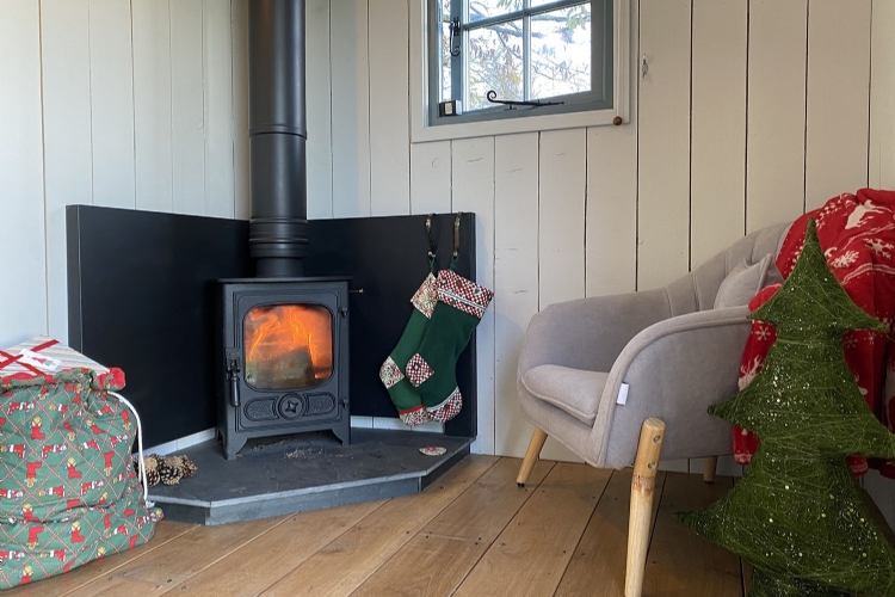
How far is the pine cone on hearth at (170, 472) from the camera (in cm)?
198.9
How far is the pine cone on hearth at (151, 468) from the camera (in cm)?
198.2
